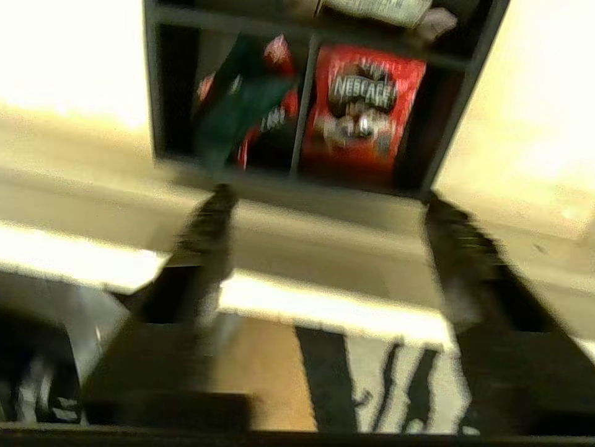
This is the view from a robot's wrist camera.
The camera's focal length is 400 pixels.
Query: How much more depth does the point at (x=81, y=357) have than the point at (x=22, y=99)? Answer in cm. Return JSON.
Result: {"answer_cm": 15.5}
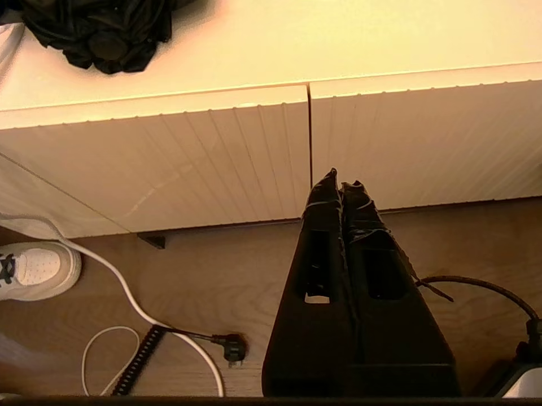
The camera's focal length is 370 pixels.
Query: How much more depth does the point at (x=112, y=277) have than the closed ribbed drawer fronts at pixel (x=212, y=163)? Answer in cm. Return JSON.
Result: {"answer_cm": 33.4}
